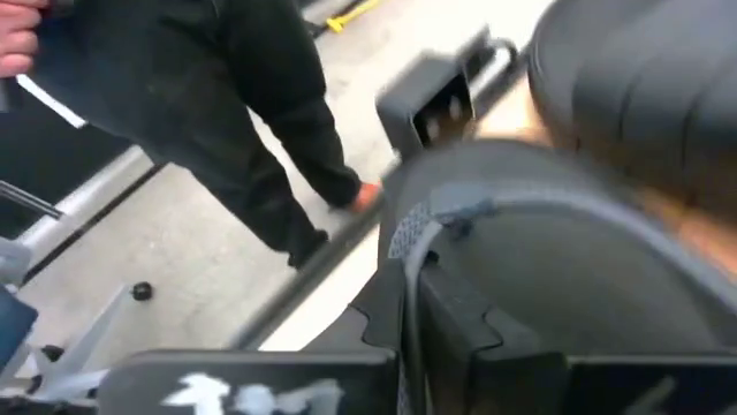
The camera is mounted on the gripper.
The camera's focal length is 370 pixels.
Q1. What's the depth to the point at (684, 300) in cm? Digits only.
A1. 12.3

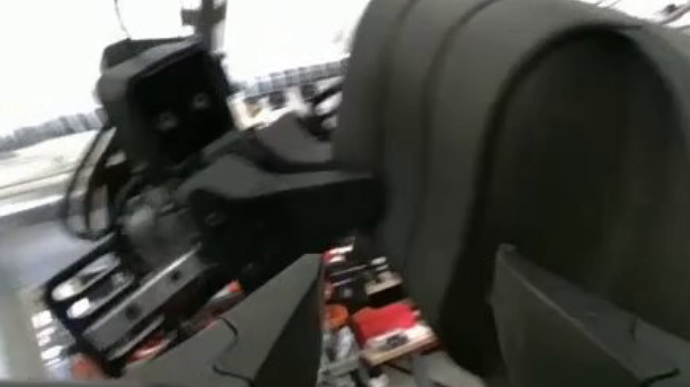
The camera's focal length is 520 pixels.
Q2. What's the depth to the point at (543, 349) in cm? Digits only.
A2. 8.1

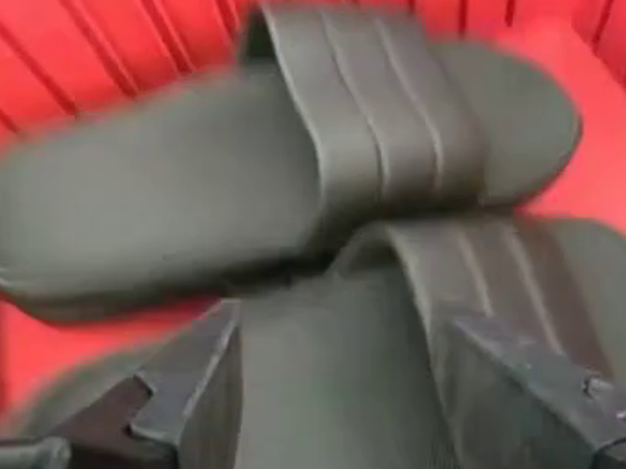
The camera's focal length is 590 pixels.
Q3. What's the depth to the point at (572, 61) in cm? Digits only.
A3. 32.9

